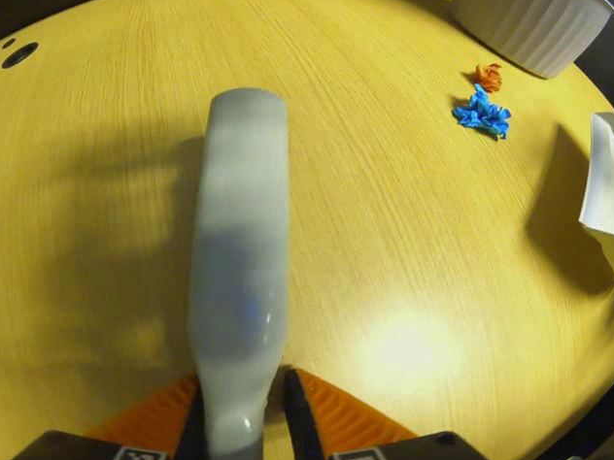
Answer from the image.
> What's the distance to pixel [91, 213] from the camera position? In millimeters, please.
146
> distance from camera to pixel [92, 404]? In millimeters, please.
113
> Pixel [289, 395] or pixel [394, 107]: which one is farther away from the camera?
pixel [394, 107]
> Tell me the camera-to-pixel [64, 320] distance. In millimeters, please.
125
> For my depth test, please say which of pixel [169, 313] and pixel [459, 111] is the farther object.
pixel [459, 111]
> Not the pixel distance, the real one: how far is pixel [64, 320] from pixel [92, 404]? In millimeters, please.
57
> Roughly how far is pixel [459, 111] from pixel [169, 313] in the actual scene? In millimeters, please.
255
